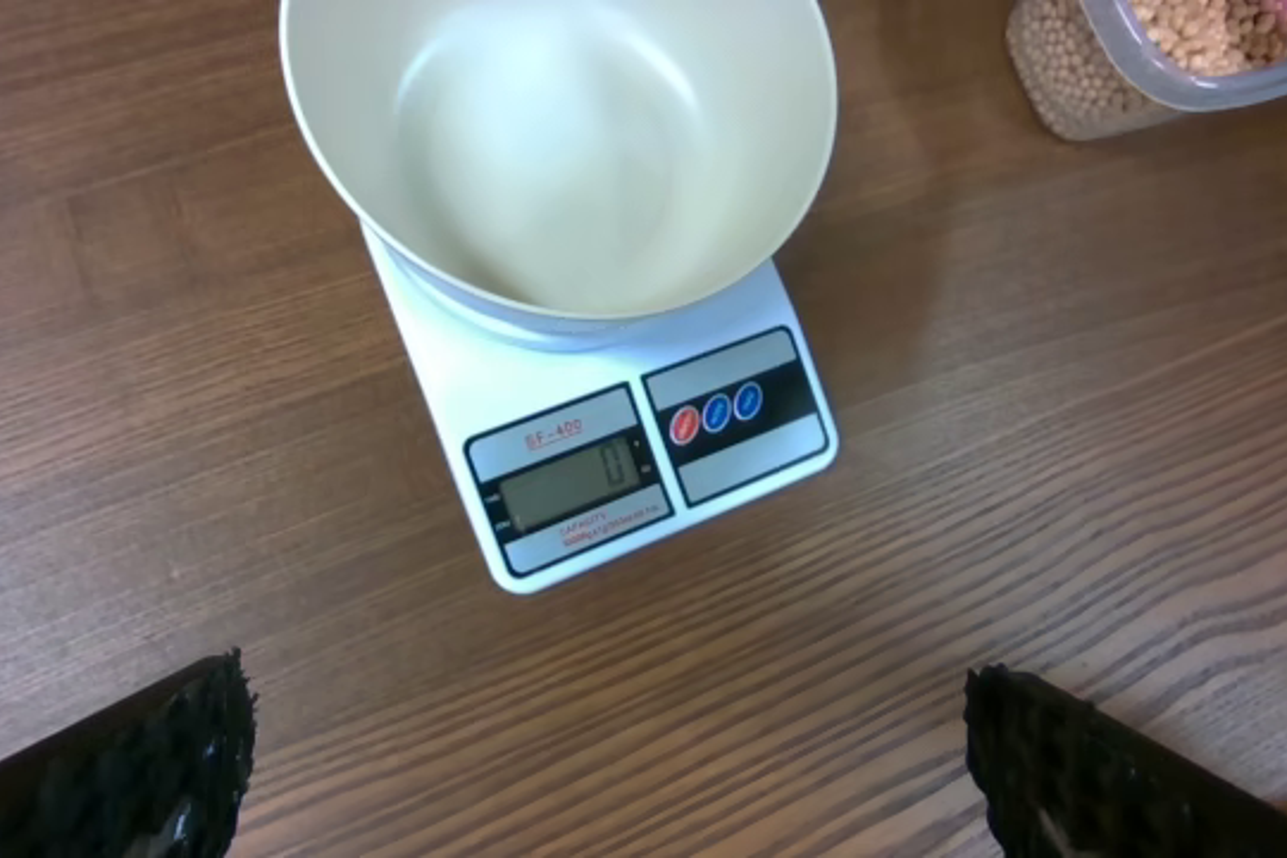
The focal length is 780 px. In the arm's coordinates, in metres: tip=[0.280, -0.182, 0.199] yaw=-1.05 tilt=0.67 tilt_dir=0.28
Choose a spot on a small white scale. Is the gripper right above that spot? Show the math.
Small white scale: at (618, 439)
Where the gripper would land: (524, 620)
Gap right in the picture ≈ 0.033 m
Gap up in the picture ≈ 0.069 m
Picture right, in the arm's axes = (cos(yaw), sin(yaw)) = (cos(-1.05), sin(-1.05)) = (0.498, -0.867)
Picture up, in the arm's axes = (-sin(yaw), cos(yaw)) = (0.867, 0.498)
Move = gap right × picture right + gap up × picture up = 0.033 × (0.498, -0.867) + 0.069 × (0.867, 0.498) = (0.076, 0.006) m
New position = tip + move = (0.280, -0.182) + (0.076, 0.006) = (0.356, -0.176) m
Length of the move = √(0.076² + 0.006²) = 0.076 m
Lined up (within 0.02 m)? 0.076 ≥ 0.02, so no
